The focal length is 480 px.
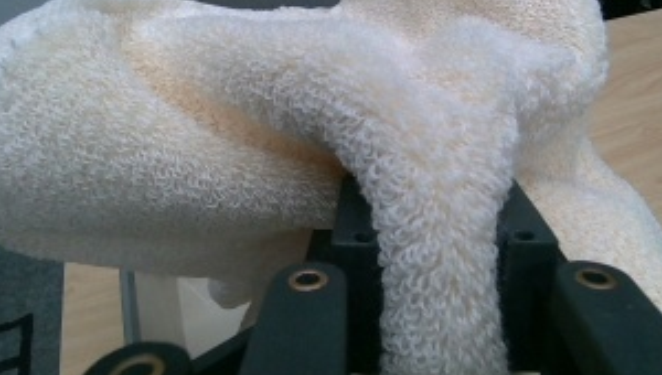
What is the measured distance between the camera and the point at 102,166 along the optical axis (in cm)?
9.9

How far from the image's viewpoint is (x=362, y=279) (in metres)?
0.079

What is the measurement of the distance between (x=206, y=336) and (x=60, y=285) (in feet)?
2.980

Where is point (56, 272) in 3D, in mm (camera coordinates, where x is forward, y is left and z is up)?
(1115, 605, -188)

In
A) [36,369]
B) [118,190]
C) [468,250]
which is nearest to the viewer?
[468,250]

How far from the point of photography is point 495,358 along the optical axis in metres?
0.078

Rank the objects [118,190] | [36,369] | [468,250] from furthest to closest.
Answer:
[36,369], [118,190], [468,250]

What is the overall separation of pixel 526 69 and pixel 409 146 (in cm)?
4.0

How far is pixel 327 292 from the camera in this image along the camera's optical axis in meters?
0.070

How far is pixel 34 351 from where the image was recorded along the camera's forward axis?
1.005 metres

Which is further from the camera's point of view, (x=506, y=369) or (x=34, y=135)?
(x=34, y=135)

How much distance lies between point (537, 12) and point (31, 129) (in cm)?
12.1

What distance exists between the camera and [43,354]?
3.287ft

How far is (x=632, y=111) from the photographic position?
482 mm

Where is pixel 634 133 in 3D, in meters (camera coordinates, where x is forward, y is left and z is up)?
(0.463, -0.312, 0.056)

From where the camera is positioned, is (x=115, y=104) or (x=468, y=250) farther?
(x=115, y=104)

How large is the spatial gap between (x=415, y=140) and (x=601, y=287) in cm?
3.8

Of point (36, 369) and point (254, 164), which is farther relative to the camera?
point (36, 369)

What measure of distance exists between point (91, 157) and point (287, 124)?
1.57 inches

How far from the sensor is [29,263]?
1.133 m

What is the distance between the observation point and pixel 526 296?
78mm

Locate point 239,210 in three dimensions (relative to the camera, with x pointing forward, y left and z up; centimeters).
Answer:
(10.2, 1.9, -0.5)
